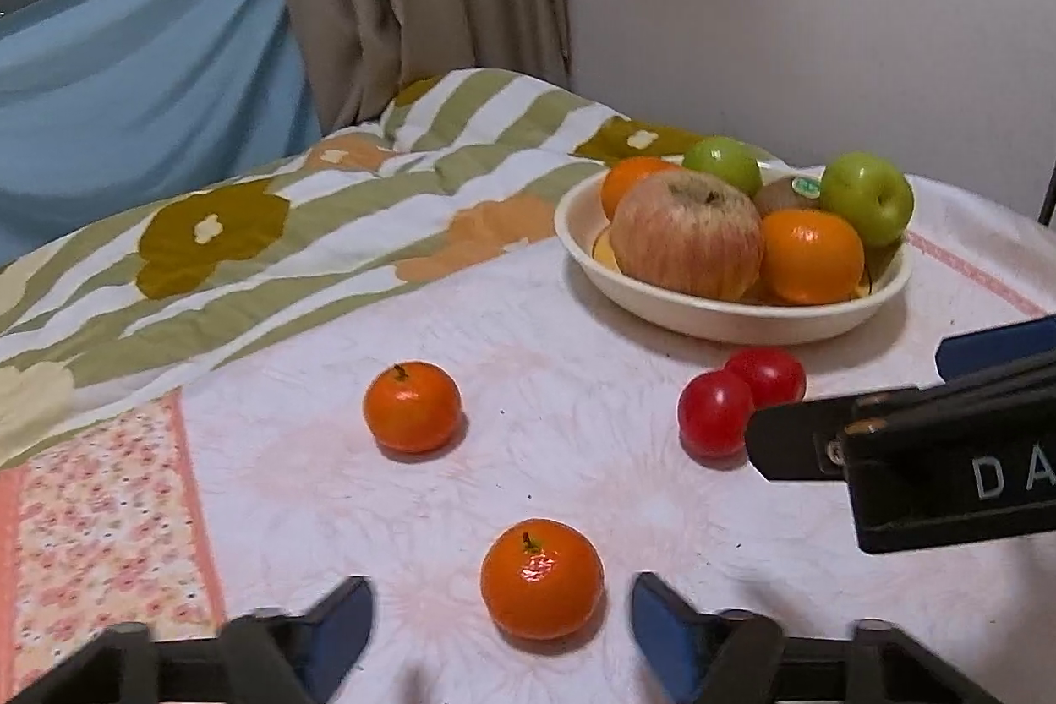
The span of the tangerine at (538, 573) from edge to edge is 0.037 metres.
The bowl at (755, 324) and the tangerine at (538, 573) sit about 0.150 metres from each other.
